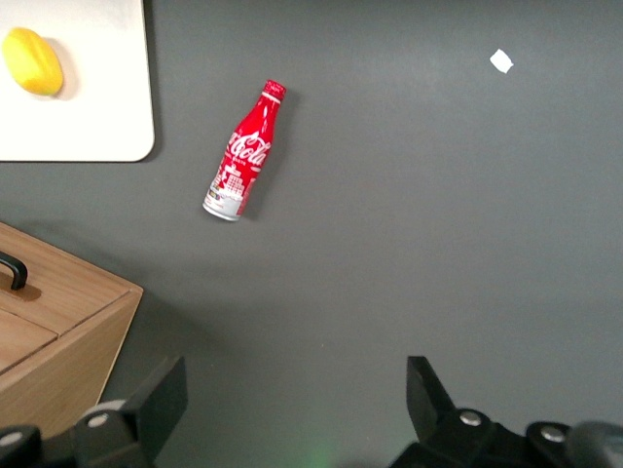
Would nudging the camera rightward bring the cream tray seen at (x=107, y=117) closer to the middle of the view? Answer in JSON.
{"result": "no"}
To move the wooden two-drawer cabinet seen at (x=49, y=322) toward the frame edge it is already nearest, should the wrist yaw right or left? Answer in JSON.
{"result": "right"}
Which way should the camera pan to push the wooden two-drawer cabinet seen at (x=49, y=322) out of the frame as quickly as possible: left or right? Answer in JSON.
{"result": "right"}
To group a napkin with the cream tray seen at (x=107, y=117), which side of the photo, left or right, should it be placed on? Answer in JSON.
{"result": "left"}
